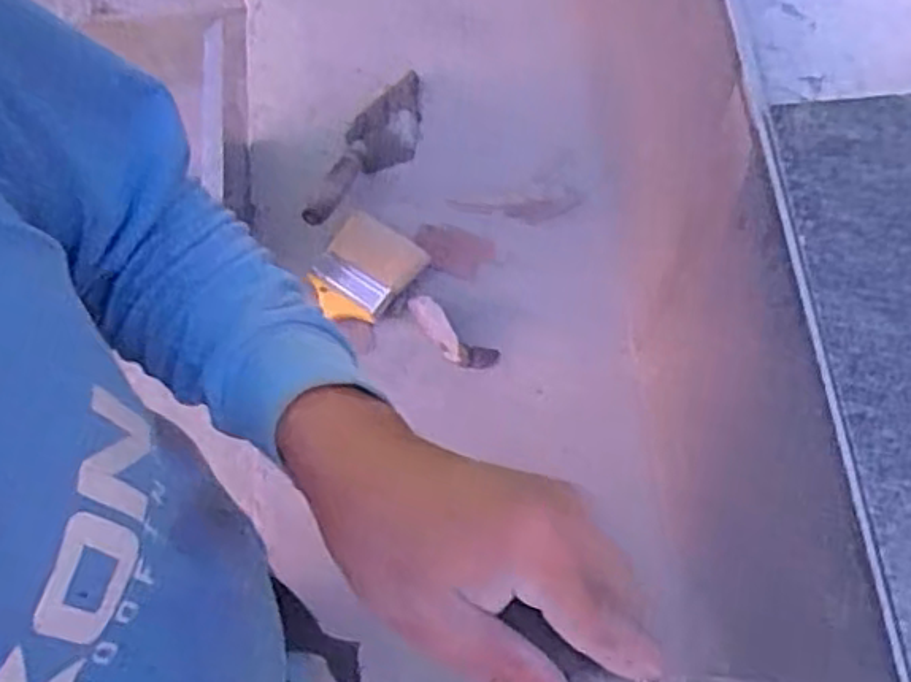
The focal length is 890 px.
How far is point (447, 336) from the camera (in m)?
0.922
